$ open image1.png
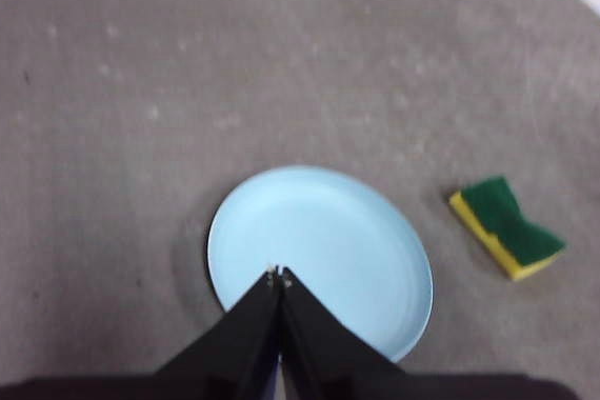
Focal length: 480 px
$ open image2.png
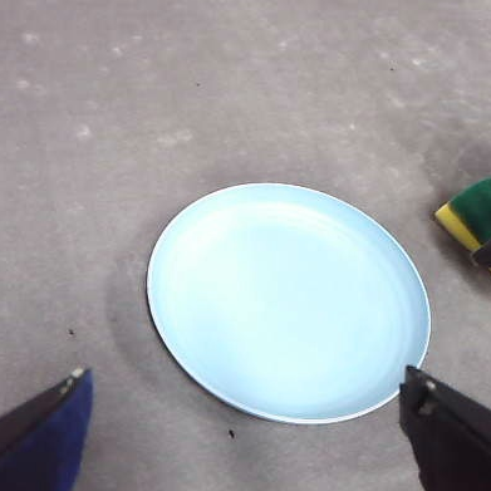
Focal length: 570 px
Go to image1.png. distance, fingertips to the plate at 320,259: 30.8 cm
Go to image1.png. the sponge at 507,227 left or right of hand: Right
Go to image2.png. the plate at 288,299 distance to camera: 41.6 cm
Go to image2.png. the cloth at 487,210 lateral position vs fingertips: Right: 19.3 cm
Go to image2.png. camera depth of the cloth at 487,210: 45.9 cm
